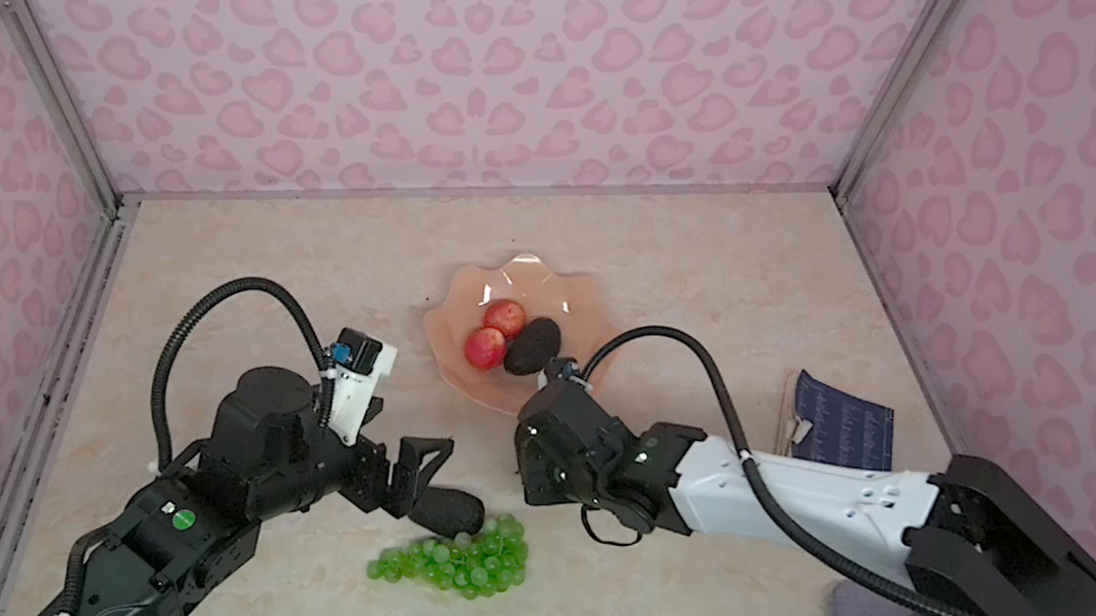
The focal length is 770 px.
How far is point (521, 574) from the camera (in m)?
0.83
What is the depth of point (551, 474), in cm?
77.5
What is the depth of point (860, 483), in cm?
50.9
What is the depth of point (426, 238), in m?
1.18
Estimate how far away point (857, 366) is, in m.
1.03
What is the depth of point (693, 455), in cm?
61.1
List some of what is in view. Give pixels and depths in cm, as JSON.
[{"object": "green grape bunch", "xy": [490, 557], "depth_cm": 81.9}]
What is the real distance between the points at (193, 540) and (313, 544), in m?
0.38
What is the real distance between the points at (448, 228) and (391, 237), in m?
0.09
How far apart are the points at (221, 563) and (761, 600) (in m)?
0.61
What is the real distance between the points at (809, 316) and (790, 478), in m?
0.61
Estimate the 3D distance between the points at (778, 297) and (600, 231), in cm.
27.0
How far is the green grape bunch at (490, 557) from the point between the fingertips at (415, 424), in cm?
19.0
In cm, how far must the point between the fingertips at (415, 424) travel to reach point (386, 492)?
9.4
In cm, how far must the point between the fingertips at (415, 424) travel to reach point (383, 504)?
9.7
